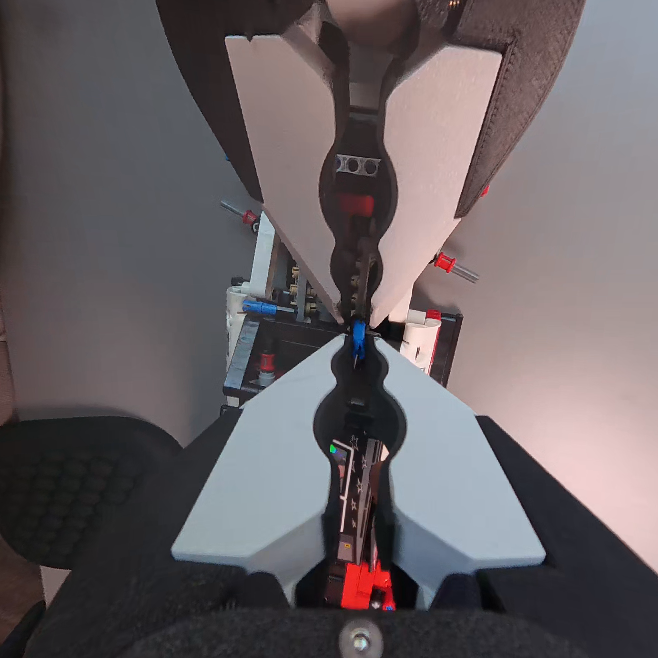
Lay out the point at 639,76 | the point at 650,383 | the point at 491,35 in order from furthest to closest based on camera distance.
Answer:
the point at 650,383 > the point at 639,76 > the point at 491,35

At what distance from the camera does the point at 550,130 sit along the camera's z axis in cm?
17.3

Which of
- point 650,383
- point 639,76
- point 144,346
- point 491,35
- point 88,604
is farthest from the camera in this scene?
point 144,346

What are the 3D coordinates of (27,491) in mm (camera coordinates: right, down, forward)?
(-220, 121, 291)

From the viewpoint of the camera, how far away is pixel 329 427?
3.88 inches

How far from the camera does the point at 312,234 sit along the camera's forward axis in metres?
0.131

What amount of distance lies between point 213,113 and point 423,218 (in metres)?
0.064

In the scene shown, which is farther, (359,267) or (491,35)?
(359,267)

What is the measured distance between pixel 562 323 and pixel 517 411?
54 millimetres

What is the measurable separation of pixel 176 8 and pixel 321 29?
0.036 metres

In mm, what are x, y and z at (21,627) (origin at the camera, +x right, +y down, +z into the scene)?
(-634, 622, 788)

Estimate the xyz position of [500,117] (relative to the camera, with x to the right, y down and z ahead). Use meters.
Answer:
(0.043, -0.052, 0.099)

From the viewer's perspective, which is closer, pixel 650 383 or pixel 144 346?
pixel 650 383

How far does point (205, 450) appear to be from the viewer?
84mm

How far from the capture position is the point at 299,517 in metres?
0.067

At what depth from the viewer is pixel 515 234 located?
7.32 inches

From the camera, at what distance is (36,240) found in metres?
0.258

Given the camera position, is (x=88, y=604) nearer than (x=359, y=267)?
Yes

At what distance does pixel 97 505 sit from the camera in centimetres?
27.8

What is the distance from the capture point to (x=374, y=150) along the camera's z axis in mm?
178

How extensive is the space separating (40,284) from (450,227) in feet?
0.858

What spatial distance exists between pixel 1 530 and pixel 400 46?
1.365ft
